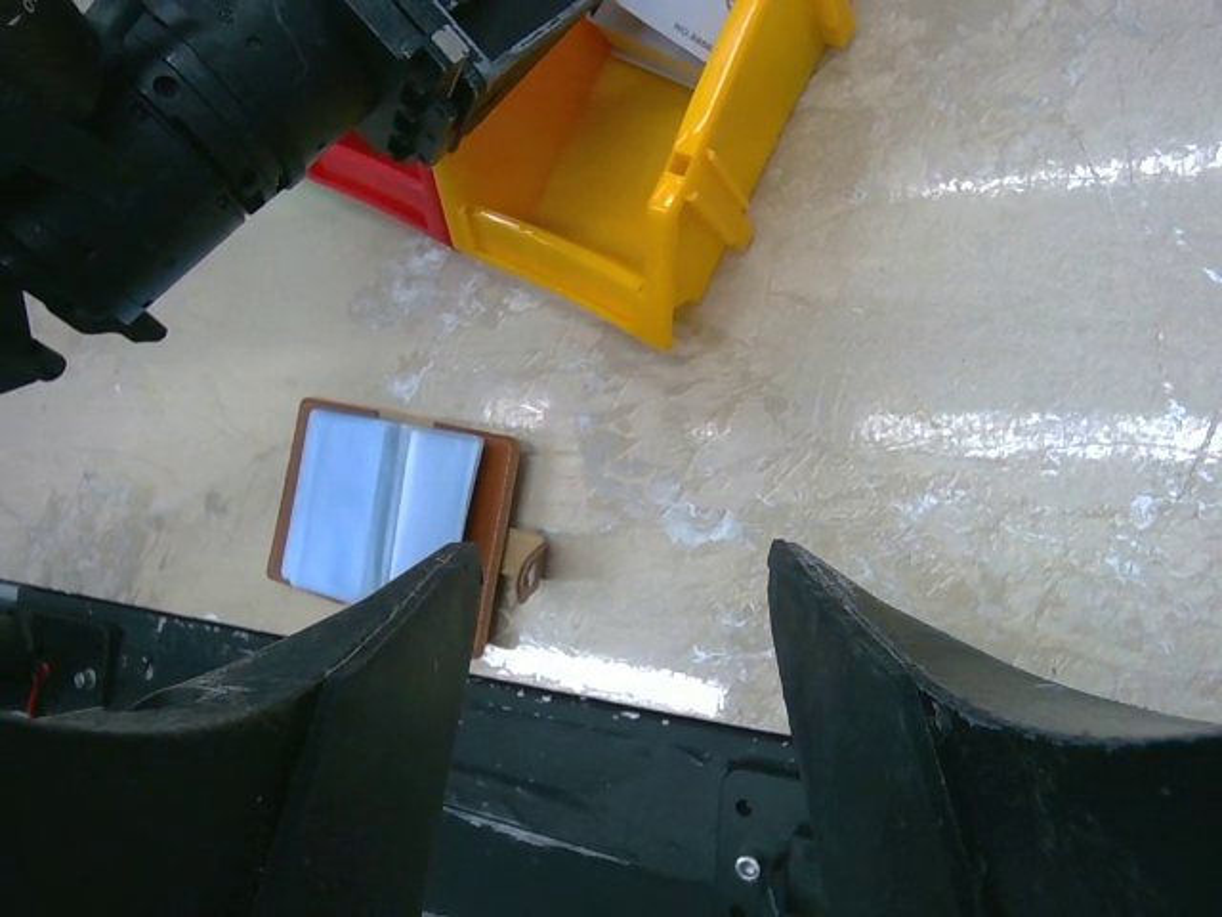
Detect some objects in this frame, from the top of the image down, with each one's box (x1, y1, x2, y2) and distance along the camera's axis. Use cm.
1. yellow plastic bin: [435, 0, 855, 350], 34.5 cm
2. white box: [592, 2, 705, 88], 32.0 cm

